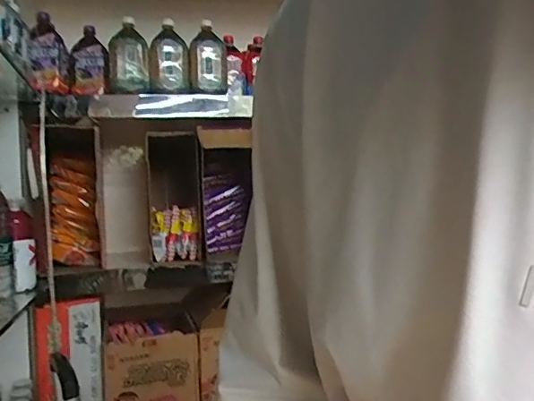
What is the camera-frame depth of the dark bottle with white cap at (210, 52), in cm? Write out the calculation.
Opposite edges: (206, 19), (209, 93)
Real span parallel to the image plane ≈ 19.6 cm
Span in the image = √((209 − 206)² + (93 − 19)²) = 74 px
Focal length ≈ 510 px
Depth = focal length × real span / span in the image = 510 × 19.6 / 74 = 135.1 cm
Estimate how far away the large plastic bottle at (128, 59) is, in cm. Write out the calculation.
Opposite edges: (128, 16), (129, 93)
Real span parallel to the image plane ≈ 19.5 cm
Span in the image = √((129 − 128)² + (93 − 16)²) = 77 px
Depth = focal length × real span / span in the image = 510 × 19.5 / 77 = 129.2 cm
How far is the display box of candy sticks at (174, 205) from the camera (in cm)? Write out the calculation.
Opposite edges: (170, 132), (176, 261)
Real span parallel to the image plane ≈ 32.5 cm
Span in the image = √((176 − 170)² + (261 − 132)²) = 129 px
Depth = focal length × real span / span in the image = 510 × 32.5 / 129 = 128.5 cm
